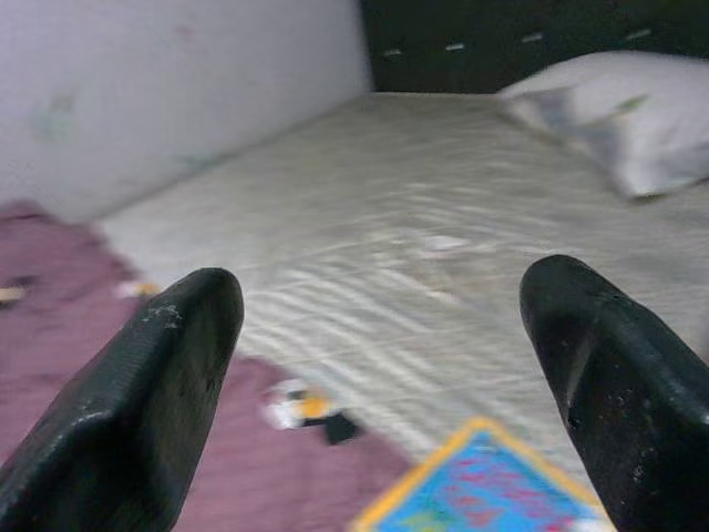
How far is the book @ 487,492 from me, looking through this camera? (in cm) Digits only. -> 41.5
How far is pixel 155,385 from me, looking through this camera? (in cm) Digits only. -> 6.2
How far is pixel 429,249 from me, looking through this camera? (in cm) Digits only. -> 79.3
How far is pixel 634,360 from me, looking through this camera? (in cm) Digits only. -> 6.4
